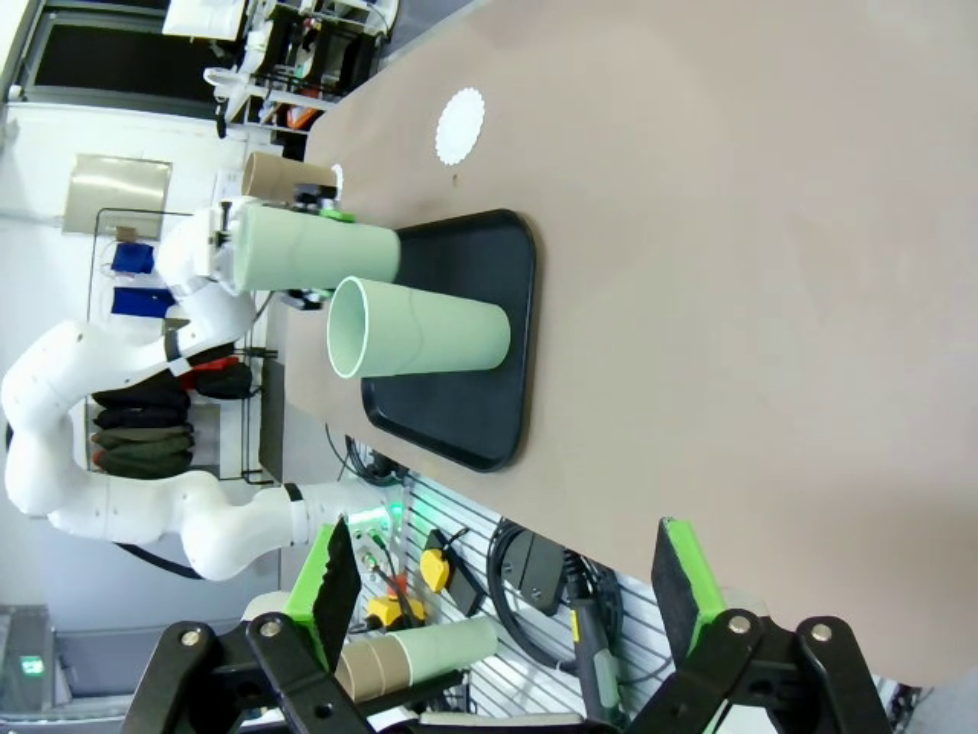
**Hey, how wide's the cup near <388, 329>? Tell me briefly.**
Just about 3 inches.

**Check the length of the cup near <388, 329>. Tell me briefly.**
Probably 7 inches.

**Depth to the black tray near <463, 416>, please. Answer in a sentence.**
It's roughly 24 inches from the lens.

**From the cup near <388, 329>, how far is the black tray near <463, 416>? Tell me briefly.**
Around 7 inches.

